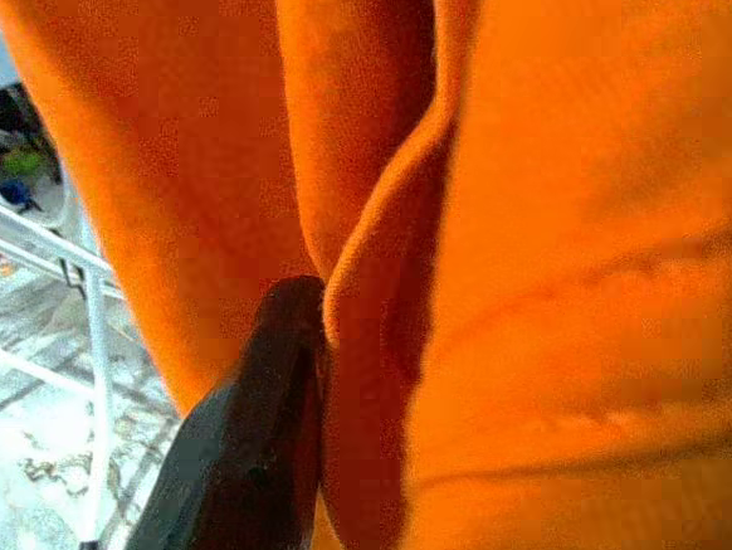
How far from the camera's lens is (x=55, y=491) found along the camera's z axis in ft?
3.00

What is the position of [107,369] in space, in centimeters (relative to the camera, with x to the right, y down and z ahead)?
(-43.3, 15.9, 87.6)

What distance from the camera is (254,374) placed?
0.07m

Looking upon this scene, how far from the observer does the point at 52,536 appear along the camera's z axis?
2.885 feet

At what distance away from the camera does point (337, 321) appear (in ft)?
0.24

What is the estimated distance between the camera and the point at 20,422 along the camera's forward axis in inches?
38.27

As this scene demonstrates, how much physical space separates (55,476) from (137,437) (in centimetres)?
15.0

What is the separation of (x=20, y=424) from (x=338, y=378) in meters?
1.13

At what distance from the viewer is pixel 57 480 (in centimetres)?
92.3

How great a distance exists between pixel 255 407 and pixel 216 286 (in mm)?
40

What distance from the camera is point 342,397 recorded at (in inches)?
2.96

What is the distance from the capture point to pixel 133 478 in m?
0.91

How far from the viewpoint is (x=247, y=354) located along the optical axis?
0.240 feet

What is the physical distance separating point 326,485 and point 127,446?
39.34 inches

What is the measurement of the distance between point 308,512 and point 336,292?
0.096 ft

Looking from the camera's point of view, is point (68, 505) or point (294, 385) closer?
point (294, 385)

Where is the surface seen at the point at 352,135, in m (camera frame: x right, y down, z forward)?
(-0.002, -0.019, 0.072)

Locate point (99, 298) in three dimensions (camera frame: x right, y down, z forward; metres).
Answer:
(-0.431, 0.039, 0.848)
